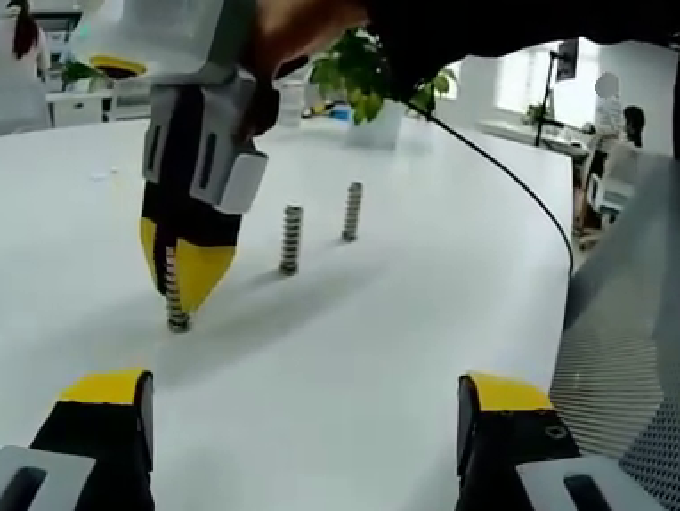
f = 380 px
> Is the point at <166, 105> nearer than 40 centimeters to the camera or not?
Yes.
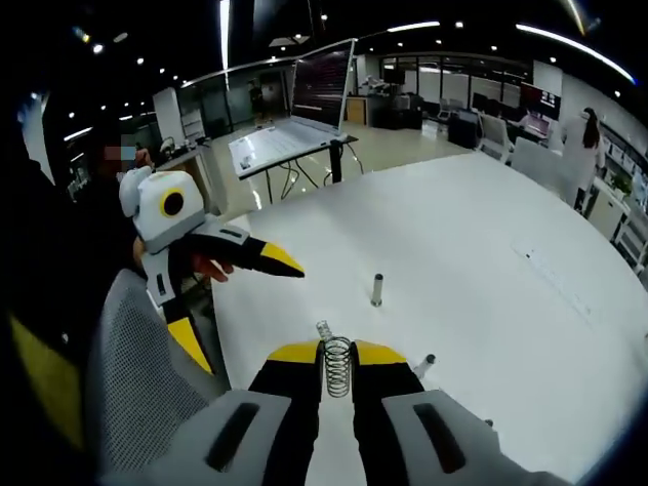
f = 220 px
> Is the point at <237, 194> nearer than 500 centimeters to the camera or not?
Yes.
